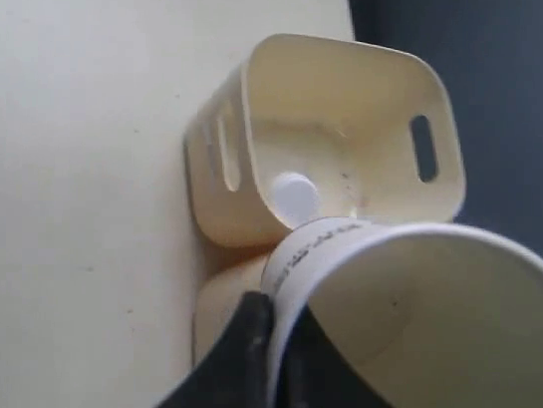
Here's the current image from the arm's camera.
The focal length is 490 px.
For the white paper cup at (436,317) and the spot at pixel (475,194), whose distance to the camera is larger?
The spot at pixel (475,194) is further.
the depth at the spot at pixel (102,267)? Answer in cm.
Around 42.4 cm.
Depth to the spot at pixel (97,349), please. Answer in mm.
Roughly 408 mm.
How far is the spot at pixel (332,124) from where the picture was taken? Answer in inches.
Close to 23.1 in.
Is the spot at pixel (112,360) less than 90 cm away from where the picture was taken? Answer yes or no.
yes
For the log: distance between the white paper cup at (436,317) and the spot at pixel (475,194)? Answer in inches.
roughly 26.9 in
